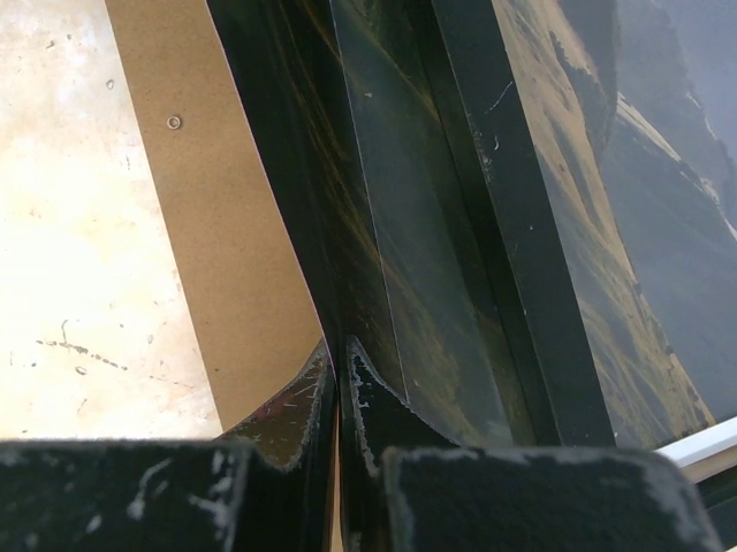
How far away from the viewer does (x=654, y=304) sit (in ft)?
0.682

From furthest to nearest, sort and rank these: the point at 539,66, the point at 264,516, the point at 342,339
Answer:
1. the point at 539,66
2. the point at 342,339
3. the point at 264,516

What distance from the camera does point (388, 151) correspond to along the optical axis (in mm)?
180

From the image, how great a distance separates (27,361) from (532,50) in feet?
0.718

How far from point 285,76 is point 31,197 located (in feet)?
0.322

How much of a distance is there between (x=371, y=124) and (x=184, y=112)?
2.60 inches

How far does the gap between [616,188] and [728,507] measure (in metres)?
0.137

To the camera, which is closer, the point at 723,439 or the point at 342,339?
the point at 342,339

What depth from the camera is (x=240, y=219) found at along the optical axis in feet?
0.590

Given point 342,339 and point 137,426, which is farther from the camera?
point 137,426

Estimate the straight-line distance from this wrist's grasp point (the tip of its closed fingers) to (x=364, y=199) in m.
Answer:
0.058

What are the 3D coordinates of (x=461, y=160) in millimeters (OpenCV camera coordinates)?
(33, -42, 181)

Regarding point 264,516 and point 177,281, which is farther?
point 177,281

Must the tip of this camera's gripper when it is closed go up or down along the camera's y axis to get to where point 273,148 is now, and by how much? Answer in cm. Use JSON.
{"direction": "up", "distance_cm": 6.4}

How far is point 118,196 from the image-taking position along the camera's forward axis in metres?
0.174

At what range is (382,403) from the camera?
0.093m

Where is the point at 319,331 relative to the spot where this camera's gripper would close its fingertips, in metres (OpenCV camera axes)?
(-0.010, 0.000, 0.040)

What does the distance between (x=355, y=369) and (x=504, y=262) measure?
91 mm

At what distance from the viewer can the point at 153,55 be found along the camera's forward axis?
16.9 centimetres

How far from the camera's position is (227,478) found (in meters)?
0.033

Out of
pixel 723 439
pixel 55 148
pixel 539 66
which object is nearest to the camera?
pixel 55 148

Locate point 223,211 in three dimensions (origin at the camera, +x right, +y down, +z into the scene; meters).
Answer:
(-0.052, -0.023, 0.179)

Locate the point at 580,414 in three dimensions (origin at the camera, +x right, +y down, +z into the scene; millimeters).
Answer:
(79, 52, 187)

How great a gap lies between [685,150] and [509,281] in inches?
3.85

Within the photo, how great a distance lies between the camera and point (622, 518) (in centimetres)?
3.2

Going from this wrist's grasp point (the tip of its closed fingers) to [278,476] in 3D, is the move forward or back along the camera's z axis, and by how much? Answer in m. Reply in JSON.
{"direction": "back", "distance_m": 0.106}

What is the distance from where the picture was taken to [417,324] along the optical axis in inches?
7.34
